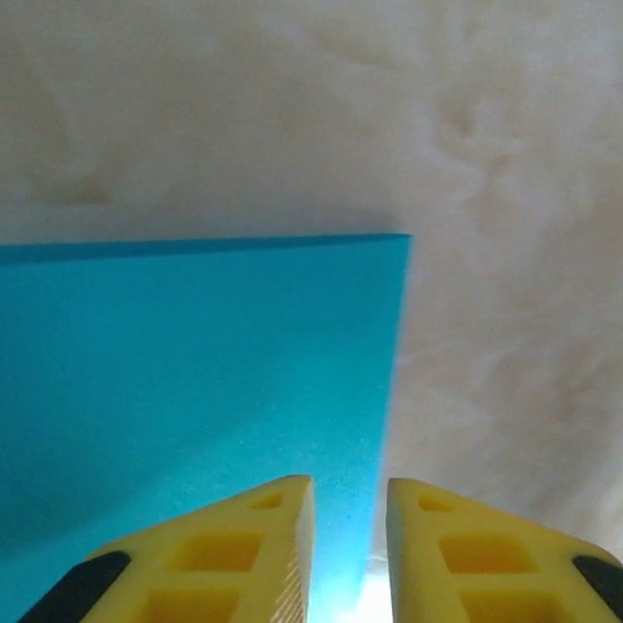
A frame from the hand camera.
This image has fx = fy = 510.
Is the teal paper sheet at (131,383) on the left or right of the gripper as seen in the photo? left
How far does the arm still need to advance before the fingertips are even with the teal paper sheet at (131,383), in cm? about 1.1cm
